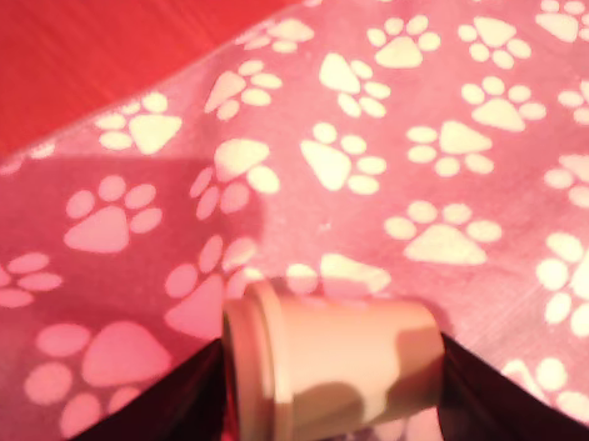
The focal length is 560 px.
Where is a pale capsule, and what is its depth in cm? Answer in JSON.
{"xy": [333, 374], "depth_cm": 10.3}
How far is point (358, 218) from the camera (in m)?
0.194
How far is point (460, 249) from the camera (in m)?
0.190
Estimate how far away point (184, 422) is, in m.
0.096
